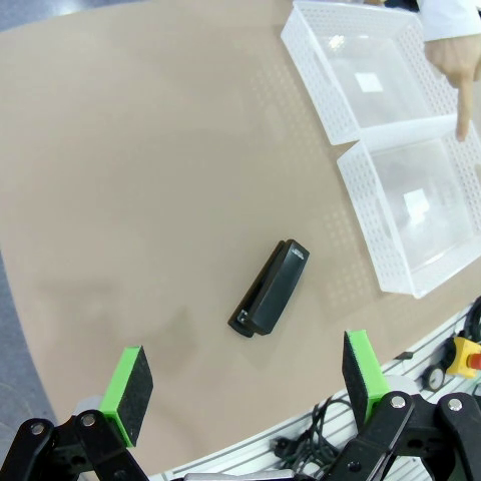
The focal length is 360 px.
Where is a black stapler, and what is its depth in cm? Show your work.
Location: (261, 308)
Edge pixels: (244, 335), (301, 245)
Size in the image = sqrt((301 - 244)^2 + (335 - 245)^2) = 107 px
Real size ≈ 12.0 cm
Distance = focal length * real size / size in the image = 360 * 12.0 / 107 = 40.4 cm
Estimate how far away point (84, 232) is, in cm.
38.1
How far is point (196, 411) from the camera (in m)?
0.383
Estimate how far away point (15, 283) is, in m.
0.354
